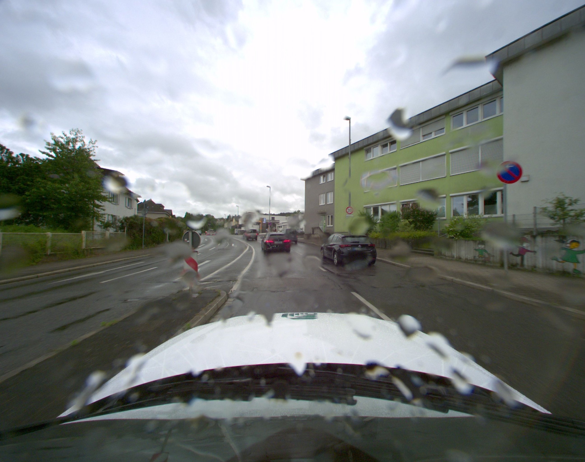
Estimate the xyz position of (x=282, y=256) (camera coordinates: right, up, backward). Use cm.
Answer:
(-91, -176, -1449)

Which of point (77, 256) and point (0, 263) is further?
point (77, 256)

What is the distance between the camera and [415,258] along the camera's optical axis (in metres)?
10.7

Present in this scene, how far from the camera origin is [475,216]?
15.0 metres

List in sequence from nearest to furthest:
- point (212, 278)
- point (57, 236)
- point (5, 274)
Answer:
1. point (212, 278)
2. point (5, 274)
3. point (57, 236)

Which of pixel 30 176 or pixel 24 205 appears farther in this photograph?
pixel 30 176

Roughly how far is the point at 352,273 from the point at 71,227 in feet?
60.6

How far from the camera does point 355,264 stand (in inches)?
347

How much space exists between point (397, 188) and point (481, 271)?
45.4 feet

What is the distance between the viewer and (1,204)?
12.5 metres

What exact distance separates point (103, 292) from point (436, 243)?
13.5 meters

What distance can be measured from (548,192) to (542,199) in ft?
1.19

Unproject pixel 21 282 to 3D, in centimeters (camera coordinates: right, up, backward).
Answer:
(-940, -177, -747)

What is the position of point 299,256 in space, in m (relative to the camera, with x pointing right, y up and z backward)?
(0.19, -1.73, -14.54)

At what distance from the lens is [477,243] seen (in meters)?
8.92

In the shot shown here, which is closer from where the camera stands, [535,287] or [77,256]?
[535,287]

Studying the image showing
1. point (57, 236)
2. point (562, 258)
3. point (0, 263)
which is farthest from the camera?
point (57, 236)

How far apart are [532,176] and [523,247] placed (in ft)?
20.0

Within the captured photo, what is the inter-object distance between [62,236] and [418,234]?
20.7m

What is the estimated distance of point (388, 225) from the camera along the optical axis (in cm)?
1661

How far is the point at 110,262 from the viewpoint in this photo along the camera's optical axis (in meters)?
11.8

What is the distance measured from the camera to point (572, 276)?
609 cm

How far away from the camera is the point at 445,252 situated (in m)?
10.6
